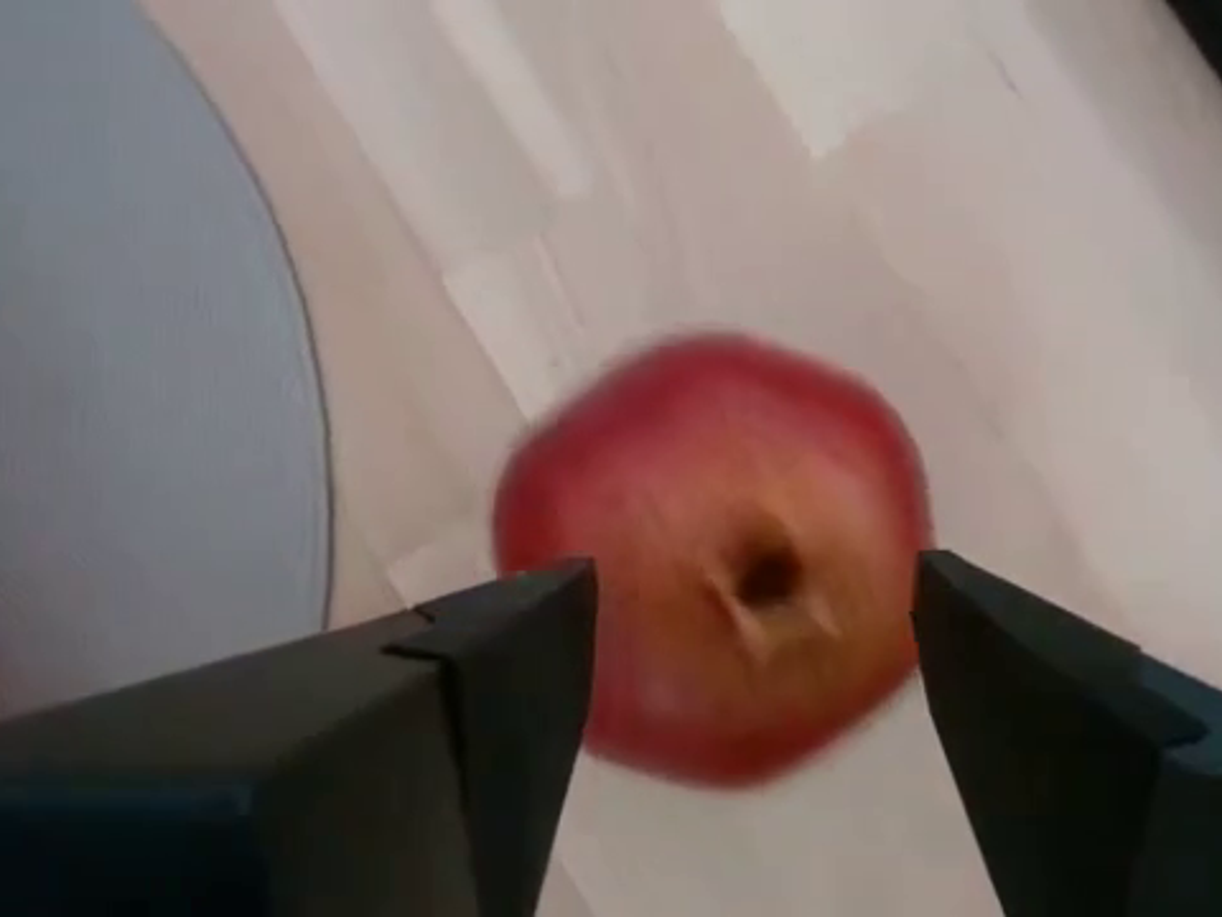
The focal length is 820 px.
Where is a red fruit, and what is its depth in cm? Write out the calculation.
Location: (721, 475)
Edges: (635, 360), (822, 745)
Size in pixels = √((822 − 635)² + (745 − 360)²) = 428 px
Real size ≈ 6.5 cm
Distance = focal length × real size / size in pixels = 820 × 6.5 / 428 = 12.5 cm
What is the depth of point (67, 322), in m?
0.190
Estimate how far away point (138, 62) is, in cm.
19.5
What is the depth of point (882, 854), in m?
0.183
